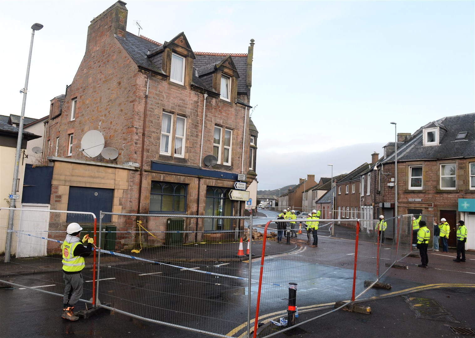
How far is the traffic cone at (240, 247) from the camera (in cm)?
673.4
